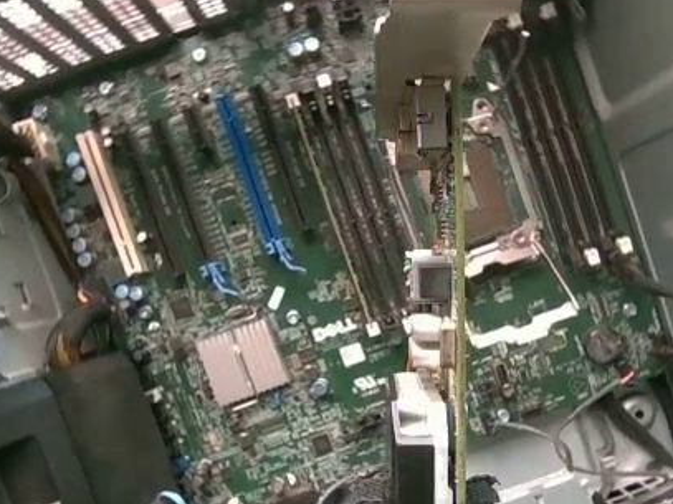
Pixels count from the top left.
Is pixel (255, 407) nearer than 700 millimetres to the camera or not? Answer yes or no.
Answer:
Yes.
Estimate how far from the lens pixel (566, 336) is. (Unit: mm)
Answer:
Around 384 millimetres.
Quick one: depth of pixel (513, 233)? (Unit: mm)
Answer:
Around 384 millimetres.
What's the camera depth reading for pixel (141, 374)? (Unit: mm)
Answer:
Around 394 millimetres.
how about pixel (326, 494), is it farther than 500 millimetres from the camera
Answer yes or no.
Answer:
No.
